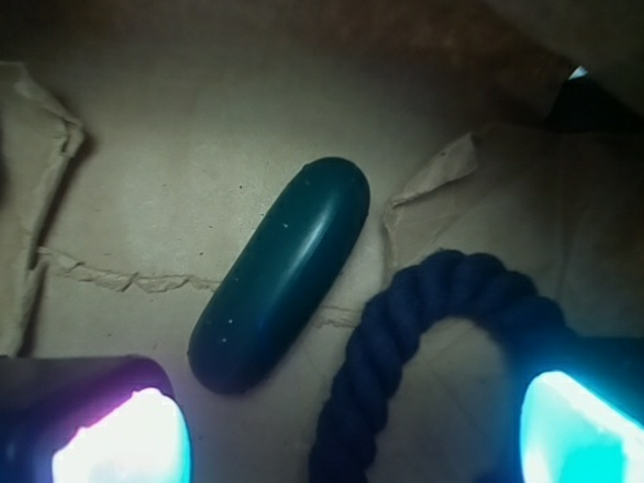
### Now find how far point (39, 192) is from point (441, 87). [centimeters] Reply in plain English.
distance from point (441, 87) to point (39, 192) is roughly 12.6 cm

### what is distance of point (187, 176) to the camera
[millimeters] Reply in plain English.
Seen from the camera, point (187, 176) lies at a depth of 141 mm.

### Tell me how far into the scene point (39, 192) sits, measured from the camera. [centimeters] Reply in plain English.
Point (39, 192) is at a depth of 13.1 cm.

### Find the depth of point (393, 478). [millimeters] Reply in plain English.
Point (393, 478) has a depth from the camera of 131 mm.

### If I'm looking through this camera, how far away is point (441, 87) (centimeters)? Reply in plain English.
Measured from the camera, point (441, 87) is 13.8 cm away.

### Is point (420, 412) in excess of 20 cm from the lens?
No.

